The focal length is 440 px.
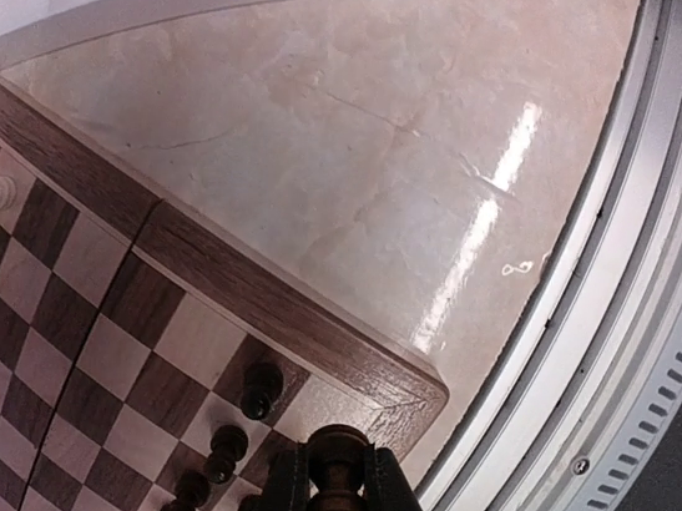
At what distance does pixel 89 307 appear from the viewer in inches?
6.53

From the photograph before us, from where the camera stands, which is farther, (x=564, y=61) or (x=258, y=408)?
(x=564, y=61)

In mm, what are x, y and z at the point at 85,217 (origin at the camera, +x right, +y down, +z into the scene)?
(-107, -16, 163)

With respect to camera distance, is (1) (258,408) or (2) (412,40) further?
(2) (412,40)

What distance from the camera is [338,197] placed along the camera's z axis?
18.8 centimetres

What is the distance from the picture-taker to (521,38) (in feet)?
0.598

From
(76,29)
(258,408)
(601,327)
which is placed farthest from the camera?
(601,327)

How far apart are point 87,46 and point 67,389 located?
16.8cm

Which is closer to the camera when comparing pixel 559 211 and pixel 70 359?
pixel 70 359

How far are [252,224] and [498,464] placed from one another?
170mm

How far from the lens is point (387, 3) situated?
181mm

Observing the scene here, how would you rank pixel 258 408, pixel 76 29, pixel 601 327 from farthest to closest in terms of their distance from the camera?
pixel 601 327, pixel 76 29, pixel 258 408

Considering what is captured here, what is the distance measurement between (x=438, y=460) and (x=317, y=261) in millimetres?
117

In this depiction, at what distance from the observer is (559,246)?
0.191 meters

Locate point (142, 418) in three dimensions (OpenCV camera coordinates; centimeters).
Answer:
(-8.6, 7.2, 17.1)

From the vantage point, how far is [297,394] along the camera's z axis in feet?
0.559

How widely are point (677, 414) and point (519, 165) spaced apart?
0.179m

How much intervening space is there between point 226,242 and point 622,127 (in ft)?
0.658

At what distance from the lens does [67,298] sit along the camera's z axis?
0.165 m

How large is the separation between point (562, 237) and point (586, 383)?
0.077 m

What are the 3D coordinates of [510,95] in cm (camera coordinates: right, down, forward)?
(7.9, -7.4, 18.5)

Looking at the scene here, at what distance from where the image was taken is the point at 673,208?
188mm

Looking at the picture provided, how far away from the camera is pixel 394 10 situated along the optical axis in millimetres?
181
